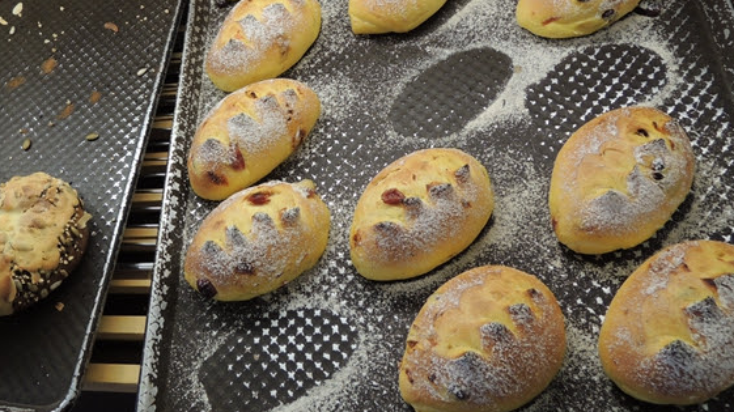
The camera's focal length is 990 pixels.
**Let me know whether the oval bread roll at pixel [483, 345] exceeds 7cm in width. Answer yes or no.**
Yes

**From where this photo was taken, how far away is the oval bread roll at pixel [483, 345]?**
It's 25.5in away.

